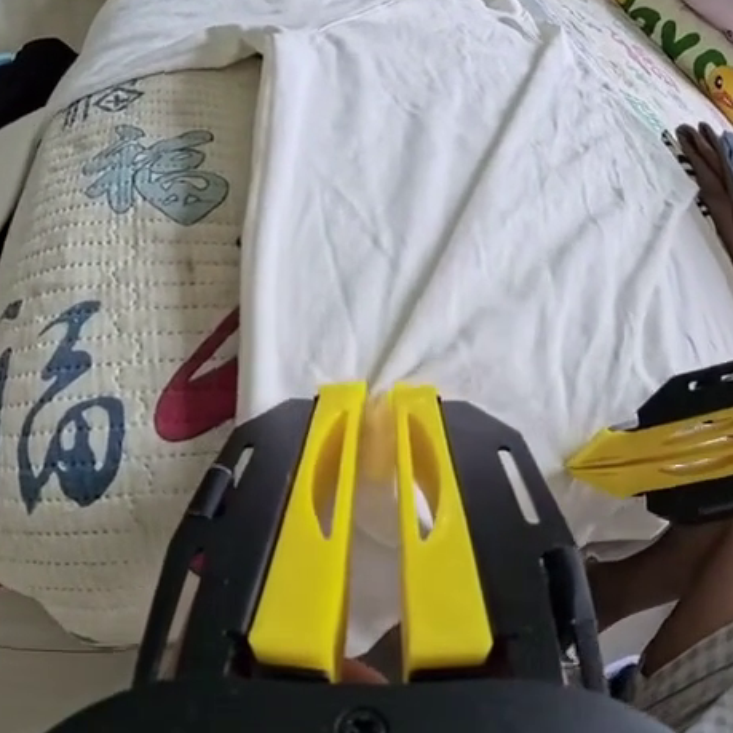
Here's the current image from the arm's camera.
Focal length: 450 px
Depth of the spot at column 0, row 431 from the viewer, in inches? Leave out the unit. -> 6.6
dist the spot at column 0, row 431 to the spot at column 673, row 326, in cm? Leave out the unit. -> 45.5
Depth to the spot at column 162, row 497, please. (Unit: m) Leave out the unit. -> 0.169
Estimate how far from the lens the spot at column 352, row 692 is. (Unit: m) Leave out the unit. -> 0.049
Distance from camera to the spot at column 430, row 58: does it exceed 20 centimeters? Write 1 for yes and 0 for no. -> 1
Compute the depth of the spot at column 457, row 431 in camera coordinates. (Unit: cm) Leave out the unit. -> 10.3
